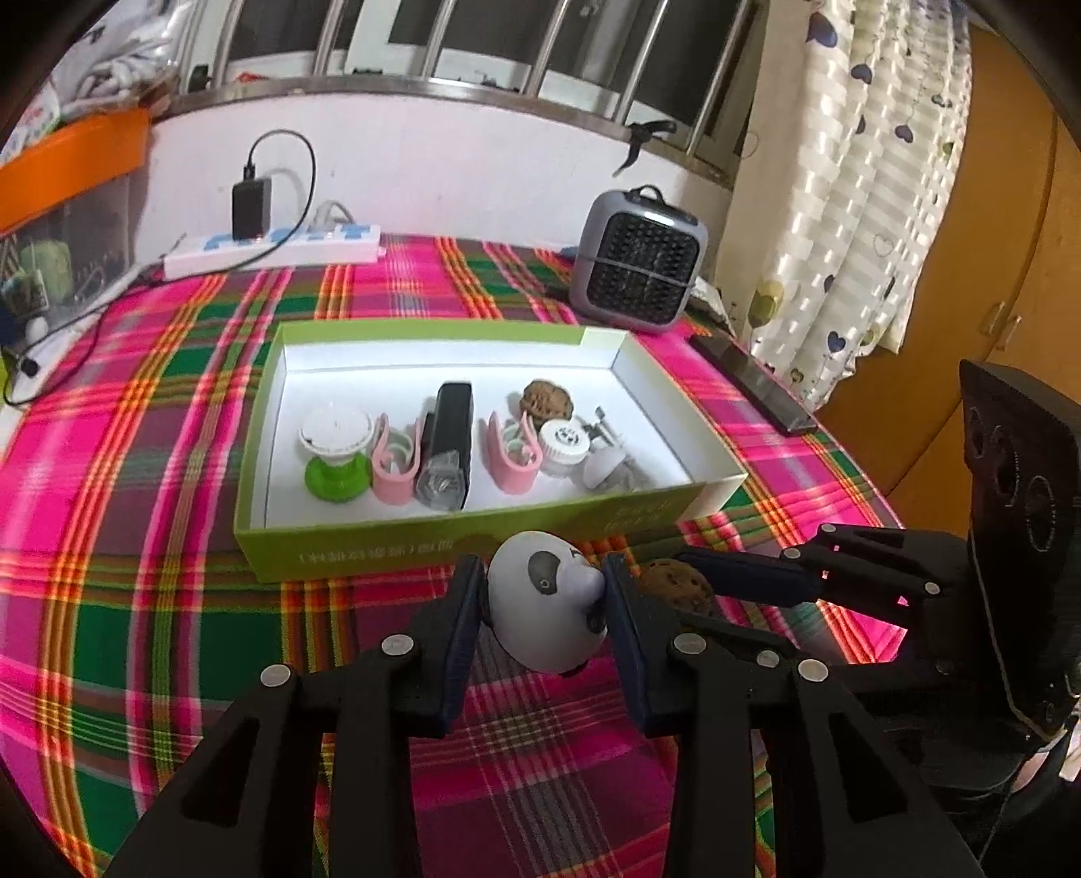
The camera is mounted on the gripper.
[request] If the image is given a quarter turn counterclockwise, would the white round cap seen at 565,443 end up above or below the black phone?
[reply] below
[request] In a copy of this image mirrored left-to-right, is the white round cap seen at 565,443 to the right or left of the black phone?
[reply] right
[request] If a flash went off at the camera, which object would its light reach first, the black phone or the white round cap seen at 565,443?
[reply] the white round cap
